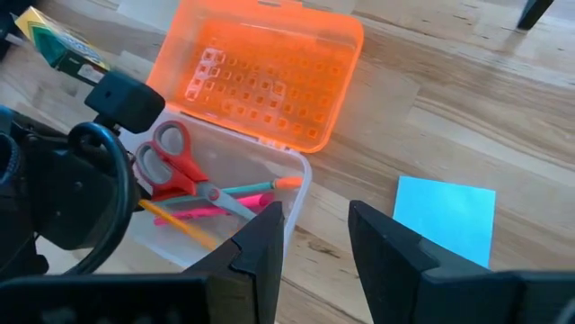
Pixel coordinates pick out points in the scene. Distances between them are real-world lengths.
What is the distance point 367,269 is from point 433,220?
0.619 feet

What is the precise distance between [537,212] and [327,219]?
0.559 feet

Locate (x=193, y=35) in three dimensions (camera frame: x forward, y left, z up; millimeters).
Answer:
(350, 120, 153)

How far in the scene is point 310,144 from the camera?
0.29 meters

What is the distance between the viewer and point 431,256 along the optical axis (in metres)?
0.06

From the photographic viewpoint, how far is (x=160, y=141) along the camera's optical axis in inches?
12.67

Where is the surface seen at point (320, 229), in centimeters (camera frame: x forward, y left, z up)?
(27.5, -2.6, -6.3)

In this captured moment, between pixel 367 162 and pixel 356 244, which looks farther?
pixel 367 162

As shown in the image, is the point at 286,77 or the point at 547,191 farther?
the point at 286,77

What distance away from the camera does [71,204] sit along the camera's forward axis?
19.3cm

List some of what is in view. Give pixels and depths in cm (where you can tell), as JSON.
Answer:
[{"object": "light-blue square notepad", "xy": [446, 216], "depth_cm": 24.5}, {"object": "box", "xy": [180, 223]}]

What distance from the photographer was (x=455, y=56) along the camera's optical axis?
272 mm

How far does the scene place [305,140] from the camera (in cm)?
29.3

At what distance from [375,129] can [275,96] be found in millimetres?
109

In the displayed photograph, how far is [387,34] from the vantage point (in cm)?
29.3

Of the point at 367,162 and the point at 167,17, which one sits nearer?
the point at 367,162

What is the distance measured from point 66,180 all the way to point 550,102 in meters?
0.38

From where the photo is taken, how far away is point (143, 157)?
0.33 meters
